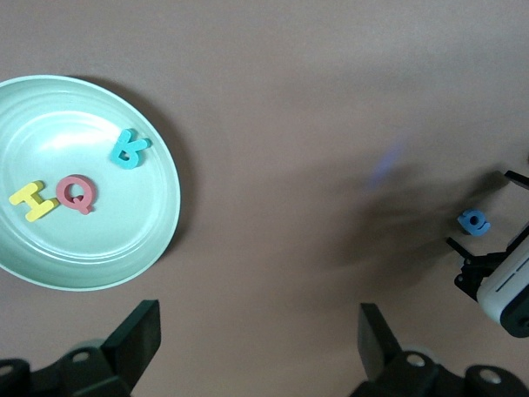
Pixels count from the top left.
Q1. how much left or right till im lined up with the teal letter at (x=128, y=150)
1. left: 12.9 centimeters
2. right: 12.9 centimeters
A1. 1

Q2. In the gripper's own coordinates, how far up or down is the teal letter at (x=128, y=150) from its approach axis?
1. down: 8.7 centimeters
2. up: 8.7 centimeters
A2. 2

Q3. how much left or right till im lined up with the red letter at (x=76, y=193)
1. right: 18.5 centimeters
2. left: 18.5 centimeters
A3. 2

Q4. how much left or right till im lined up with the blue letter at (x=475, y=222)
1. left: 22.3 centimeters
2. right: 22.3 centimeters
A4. 2

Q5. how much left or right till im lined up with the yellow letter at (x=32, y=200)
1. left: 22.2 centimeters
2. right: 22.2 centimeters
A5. 1

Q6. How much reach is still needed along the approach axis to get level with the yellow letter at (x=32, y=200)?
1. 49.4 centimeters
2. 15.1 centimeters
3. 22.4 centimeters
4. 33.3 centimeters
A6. 2

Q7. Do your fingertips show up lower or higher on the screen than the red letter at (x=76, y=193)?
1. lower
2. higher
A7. 1

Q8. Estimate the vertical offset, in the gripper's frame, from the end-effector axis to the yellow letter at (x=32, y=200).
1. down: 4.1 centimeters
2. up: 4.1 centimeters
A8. 2

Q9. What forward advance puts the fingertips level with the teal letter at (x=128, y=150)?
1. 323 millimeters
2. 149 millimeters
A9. 2

